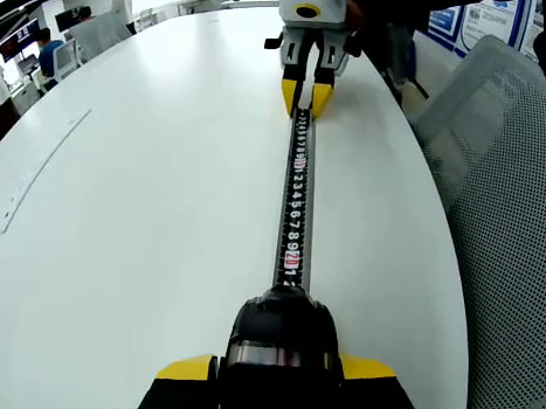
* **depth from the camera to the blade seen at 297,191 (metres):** 0.226
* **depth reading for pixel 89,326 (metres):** 0.154
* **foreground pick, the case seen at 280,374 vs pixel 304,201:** case seen at 280,374
